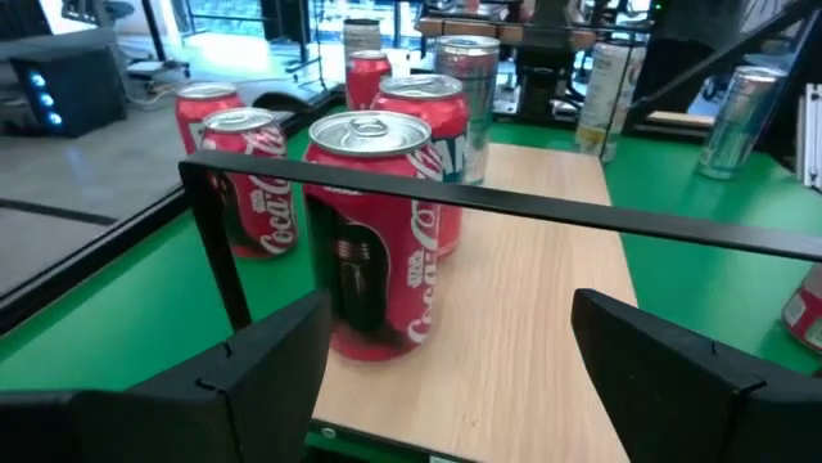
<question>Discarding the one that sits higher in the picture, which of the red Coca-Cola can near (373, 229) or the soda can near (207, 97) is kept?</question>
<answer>the red Coca-Cola can</answer>
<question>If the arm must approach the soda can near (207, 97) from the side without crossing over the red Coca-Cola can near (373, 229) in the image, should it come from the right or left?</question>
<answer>left</answer>
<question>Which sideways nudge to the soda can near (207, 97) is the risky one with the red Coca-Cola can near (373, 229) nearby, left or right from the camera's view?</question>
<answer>right</answer>
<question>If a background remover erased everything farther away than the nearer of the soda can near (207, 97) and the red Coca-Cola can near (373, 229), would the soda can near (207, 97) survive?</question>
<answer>no</answer>
